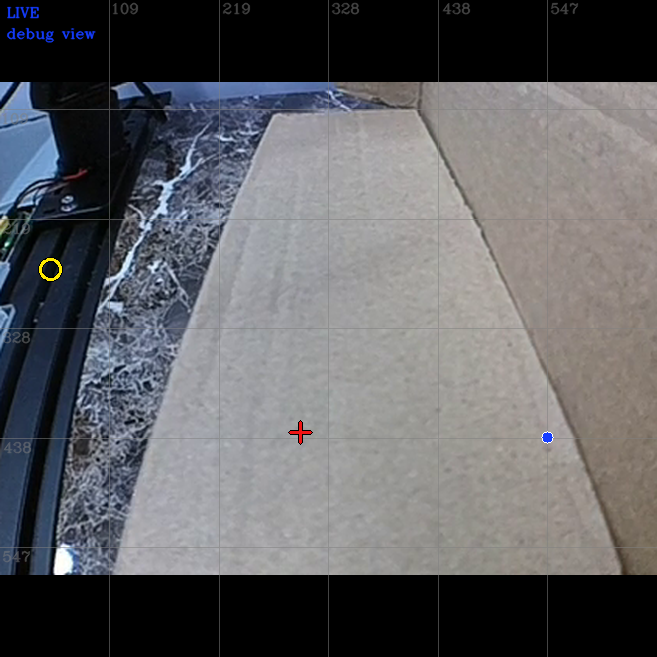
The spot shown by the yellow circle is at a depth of 0.336 m.
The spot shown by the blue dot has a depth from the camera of 0.060 m.
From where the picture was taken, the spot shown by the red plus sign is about 0.062 m away.
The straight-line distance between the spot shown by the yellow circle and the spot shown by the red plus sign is 0.339 m.
